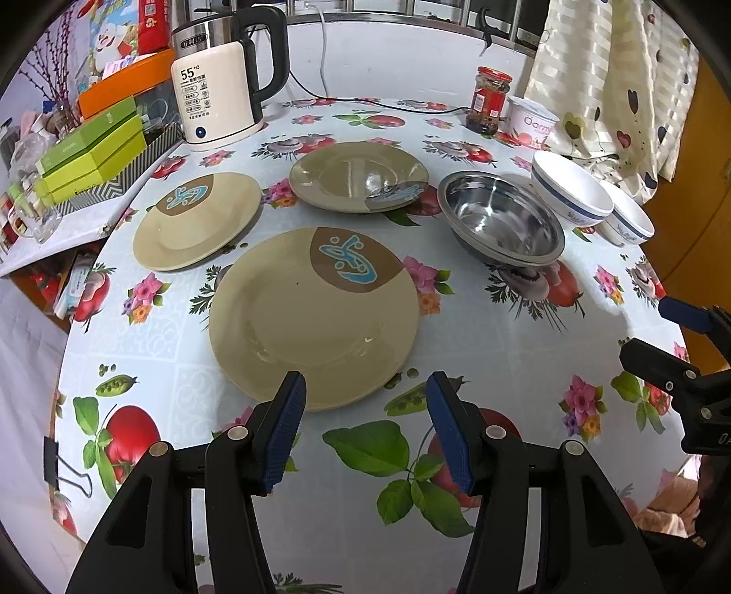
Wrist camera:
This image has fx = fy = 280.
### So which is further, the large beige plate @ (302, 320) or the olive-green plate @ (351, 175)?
My answer is the olive-green plate.

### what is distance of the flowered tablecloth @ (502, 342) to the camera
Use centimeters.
It's roughly 19.4 centimeters from the lens.

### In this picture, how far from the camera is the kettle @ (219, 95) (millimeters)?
Looks like 291 millimeters.

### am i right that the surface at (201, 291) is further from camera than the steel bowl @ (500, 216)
no

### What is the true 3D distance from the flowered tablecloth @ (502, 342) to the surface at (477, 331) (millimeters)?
They're about 22 millimeters apart.

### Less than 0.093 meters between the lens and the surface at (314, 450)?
no

